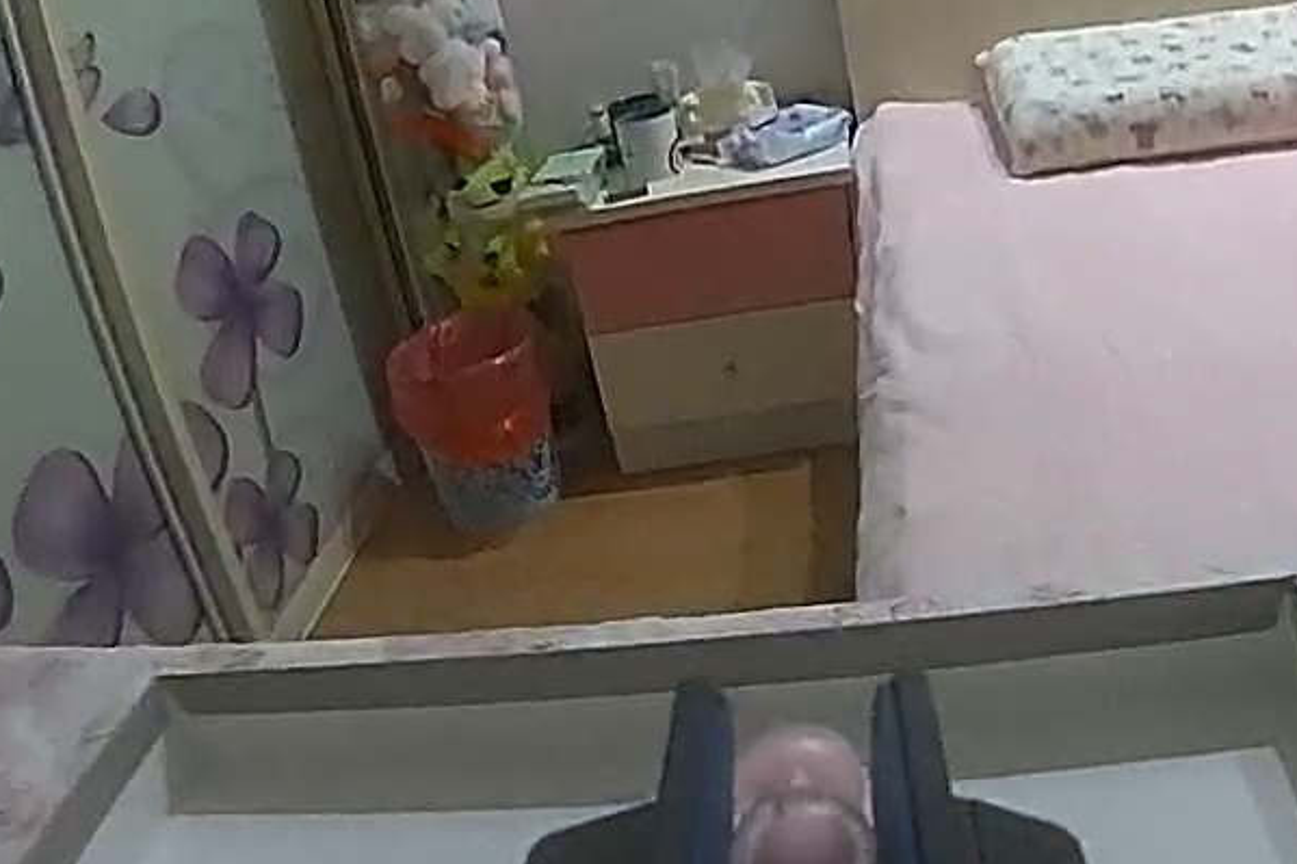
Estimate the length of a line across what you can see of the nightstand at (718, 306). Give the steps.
Actual span: about 46.7 cm
Opposite edges: (697, 165), (741, 456)
Span in the image = sqrt((741 - 697)^2 + (456 - 165)^2) = 294 px
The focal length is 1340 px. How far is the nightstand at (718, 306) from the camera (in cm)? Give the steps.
Distance = focal length * actual span / span in the image = 1340 * 46.7 / 294 = 212.9 cm
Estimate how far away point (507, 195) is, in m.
2.112
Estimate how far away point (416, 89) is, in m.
2.082
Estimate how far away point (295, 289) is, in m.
2.003
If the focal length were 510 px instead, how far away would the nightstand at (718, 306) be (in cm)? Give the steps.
Distance = focal length * actual span / span in the image = 510 * 46.7 / 294 = 81.0 cm
